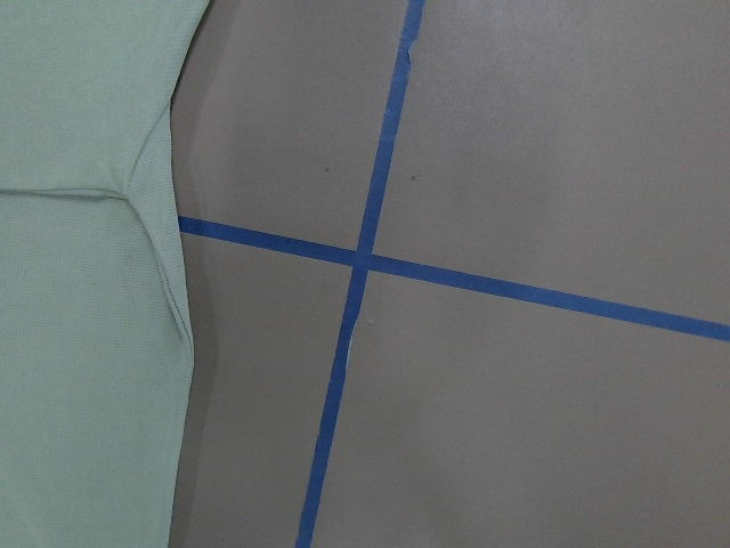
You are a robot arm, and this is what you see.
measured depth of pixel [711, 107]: 323 millimetres.
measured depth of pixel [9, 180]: 339 millimetres.
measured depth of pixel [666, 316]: 327 millimetres.
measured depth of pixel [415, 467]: 337 millimetres.
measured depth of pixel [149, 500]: 340 millimetres.
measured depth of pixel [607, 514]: 332 millimetres.
